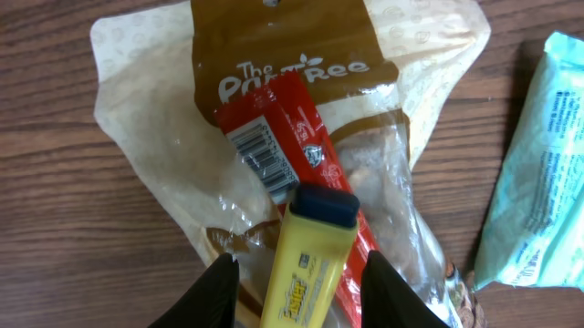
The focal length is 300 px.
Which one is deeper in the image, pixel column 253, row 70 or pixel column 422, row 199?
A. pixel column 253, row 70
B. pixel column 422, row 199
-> B
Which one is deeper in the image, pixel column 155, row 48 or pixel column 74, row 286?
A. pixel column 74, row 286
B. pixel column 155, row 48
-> A
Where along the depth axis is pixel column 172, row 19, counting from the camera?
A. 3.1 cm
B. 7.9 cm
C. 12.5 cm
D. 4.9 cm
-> C
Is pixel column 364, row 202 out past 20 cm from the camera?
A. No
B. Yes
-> A
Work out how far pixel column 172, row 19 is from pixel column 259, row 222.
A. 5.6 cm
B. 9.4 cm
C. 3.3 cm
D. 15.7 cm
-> B
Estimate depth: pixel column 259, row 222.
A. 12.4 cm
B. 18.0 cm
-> A
